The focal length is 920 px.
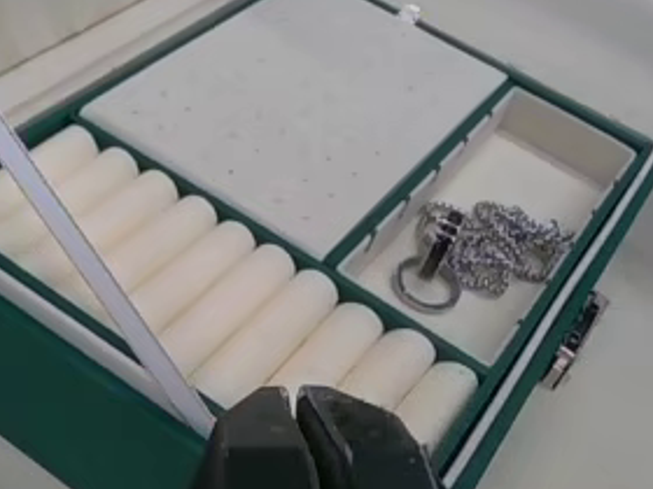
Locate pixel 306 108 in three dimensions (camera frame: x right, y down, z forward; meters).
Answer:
(-0.008, -0.046, 0.317)

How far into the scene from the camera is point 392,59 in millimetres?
350

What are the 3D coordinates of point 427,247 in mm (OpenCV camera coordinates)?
(32, 2, 302)

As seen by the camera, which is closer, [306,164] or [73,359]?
[73,359]

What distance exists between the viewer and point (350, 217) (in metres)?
0.287

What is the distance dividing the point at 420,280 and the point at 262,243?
0.053 metres

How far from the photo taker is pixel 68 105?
11.21 inches

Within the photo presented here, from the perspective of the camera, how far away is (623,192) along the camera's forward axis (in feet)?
1.137

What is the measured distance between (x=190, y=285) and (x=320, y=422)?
0.176m

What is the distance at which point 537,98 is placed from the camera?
0.367m

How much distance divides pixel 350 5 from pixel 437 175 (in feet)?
0.292

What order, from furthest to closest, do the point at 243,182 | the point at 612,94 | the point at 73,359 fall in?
the point at 612,94, the point at 243,182, the point at 73,359

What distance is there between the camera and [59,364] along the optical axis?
21.1cm

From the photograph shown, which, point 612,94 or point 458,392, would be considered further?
point 612,94

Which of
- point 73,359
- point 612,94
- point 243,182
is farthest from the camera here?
point 612,94

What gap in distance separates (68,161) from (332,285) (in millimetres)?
86

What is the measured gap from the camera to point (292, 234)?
0.903 feet

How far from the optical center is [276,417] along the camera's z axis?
0.082 metres

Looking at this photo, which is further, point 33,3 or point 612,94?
point 612,94

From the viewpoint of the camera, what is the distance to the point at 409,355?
25.1 cm

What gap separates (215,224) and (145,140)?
0.037m

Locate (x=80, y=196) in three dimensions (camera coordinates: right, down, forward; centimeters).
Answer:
(-7.1, -1.4, 26.0)

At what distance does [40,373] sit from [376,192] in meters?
0.127
